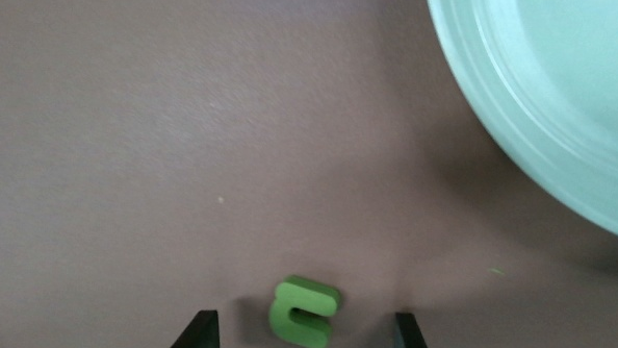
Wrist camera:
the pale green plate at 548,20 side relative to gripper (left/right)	right
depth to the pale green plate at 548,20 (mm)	129
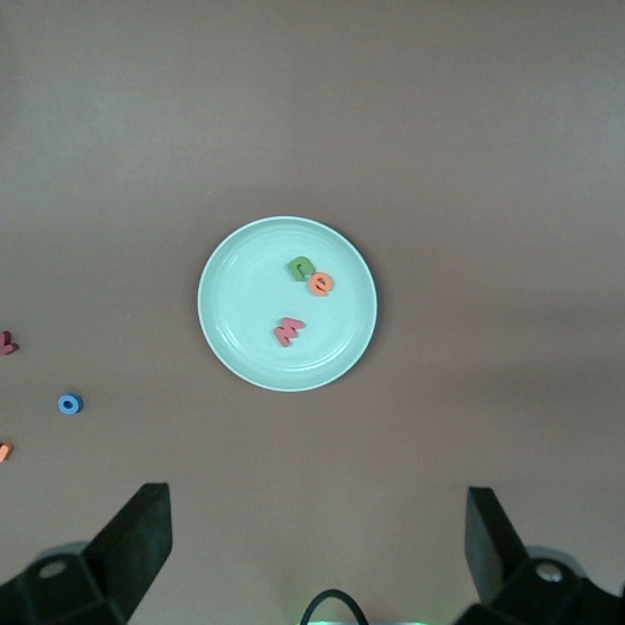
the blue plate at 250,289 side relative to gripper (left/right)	left
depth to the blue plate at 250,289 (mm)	575
